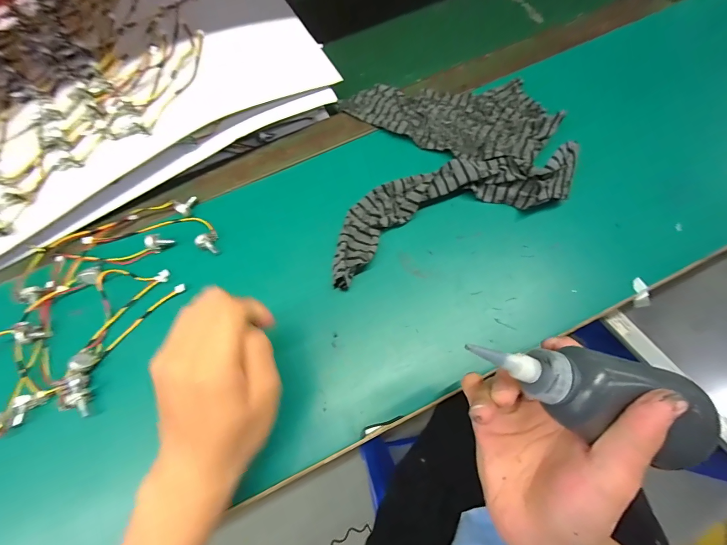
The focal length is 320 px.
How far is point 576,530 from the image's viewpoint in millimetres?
178

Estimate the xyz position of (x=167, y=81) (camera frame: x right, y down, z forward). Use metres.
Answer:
(-0.220, -0.215, 0.356)

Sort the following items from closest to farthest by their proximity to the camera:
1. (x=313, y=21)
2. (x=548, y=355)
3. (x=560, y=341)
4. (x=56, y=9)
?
(x=548, y=355), (x=560, y=341), (x=56, y=9), (x=313, y=21)

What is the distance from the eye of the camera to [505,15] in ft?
1.655

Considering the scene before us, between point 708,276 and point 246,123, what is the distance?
980 millimetres

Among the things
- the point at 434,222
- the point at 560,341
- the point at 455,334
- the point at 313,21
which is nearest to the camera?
the point at 560,341

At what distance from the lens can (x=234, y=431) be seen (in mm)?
193

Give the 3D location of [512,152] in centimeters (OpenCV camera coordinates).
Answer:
(16.1, -12.9, 34.3)

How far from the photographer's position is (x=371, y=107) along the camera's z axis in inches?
15.98

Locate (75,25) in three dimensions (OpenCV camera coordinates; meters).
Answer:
(-0.355, -0.305, 0.391)

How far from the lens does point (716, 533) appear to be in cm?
81.7

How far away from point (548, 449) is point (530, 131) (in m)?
0.323

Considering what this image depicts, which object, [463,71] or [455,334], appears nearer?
[455,334]

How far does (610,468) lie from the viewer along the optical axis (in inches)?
6.80

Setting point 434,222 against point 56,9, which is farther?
point 56,9

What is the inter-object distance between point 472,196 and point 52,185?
450mm

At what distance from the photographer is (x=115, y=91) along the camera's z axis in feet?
1.133

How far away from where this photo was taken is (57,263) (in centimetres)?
34.4

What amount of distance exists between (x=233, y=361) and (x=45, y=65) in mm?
456

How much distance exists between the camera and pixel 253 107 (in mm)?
374

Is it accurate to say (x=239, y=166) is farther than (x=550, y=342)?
Yes

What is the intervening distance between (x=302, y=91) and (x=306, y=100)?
0.010m

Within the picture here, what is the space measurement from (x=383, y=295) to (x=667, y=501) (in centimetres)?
116.8
